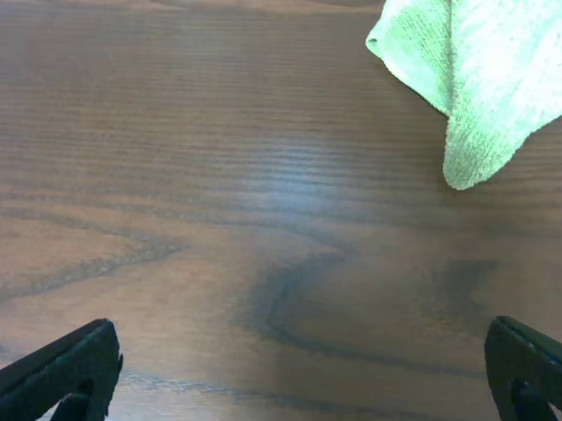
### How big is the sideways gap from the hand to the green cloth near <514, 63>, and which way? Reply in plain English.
Measured left/right from the fingertips, the green cloth sits 10.6 cm right.

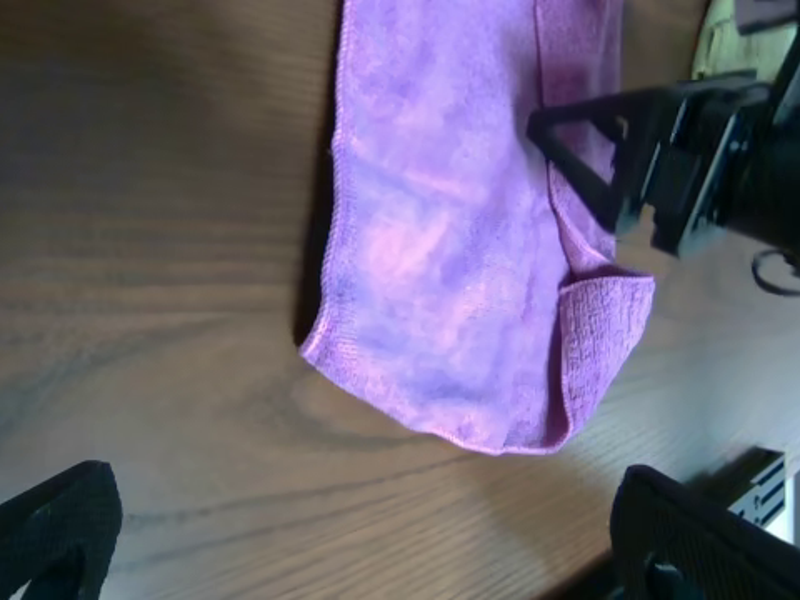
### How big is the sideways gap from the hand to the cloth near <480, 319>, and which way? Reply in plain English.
Measured left/right from the fingertips, the cloth near <480, 319> sits 6.5 cm right.

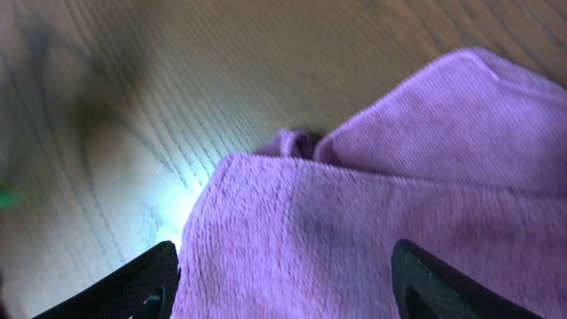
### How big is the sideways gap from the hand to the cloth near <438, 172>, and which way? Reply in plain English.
Measured left/right from the fingertips, the cloth sits 9.5 cm right.

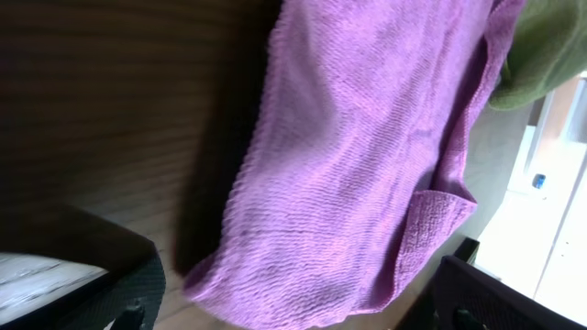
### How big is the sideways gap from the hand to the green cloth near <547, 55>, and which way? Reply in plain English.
Measured left/right from the fingertips, the green cloth sits 26.8 cm right.

